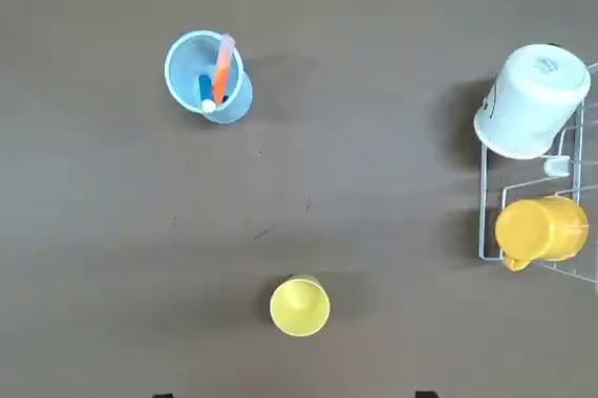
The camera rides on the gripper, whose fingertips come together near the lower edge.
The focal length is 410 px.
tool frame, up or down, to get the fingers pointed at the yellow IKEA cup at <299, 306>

down

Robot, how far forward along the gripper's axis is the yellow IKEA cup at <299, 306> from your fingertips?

15.7 in

